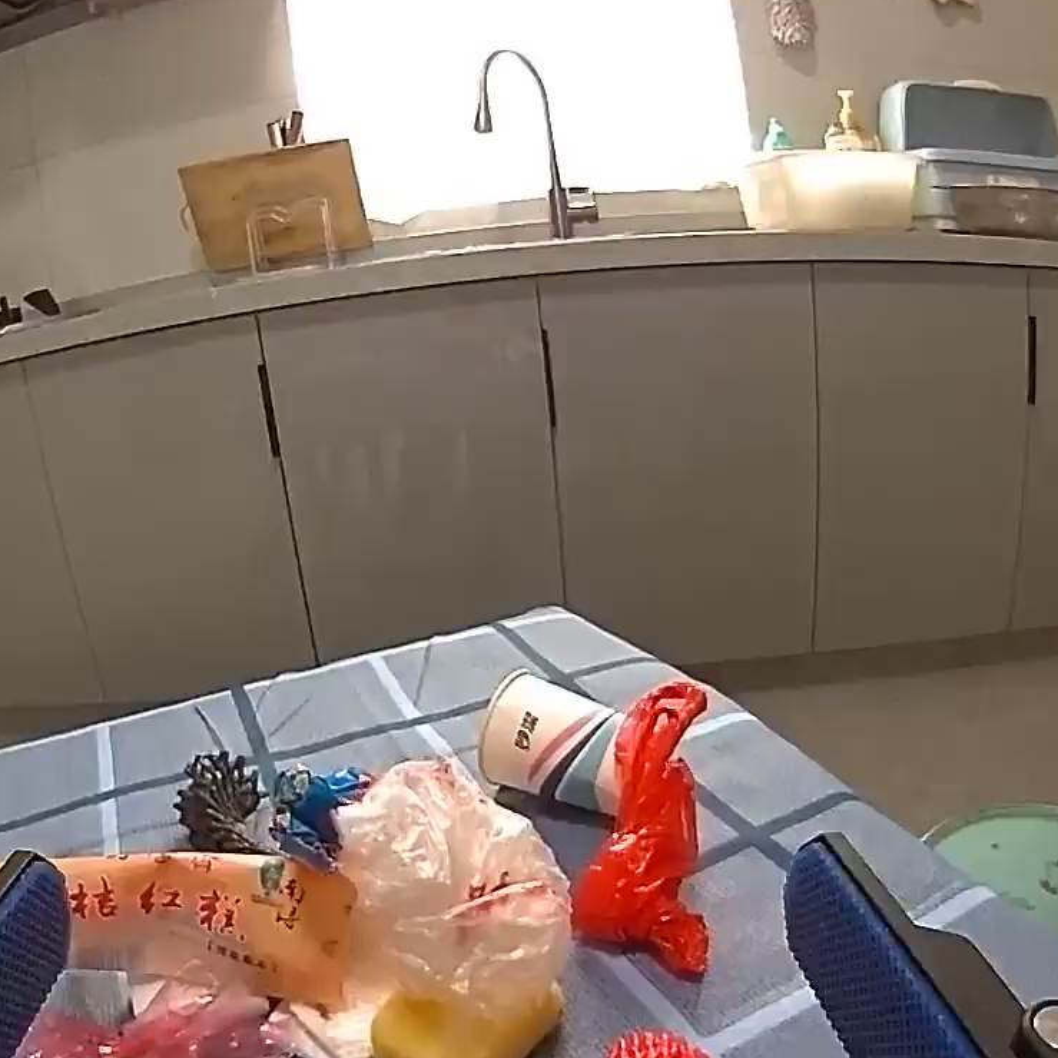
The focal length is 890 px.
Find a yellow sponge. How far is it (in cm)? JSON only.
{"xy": [441, 1048], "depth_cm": 29.7}
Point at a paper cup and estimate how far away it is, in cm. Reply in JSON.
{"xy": [544, 738], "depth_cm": 45.2}
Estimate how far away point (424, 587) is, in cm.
143.8
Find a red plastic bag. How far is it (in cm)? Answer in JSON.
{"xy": [624, 899], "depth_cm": 35.7}
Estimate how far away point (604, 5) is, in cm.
149.9
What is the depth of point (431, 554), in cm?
141.4
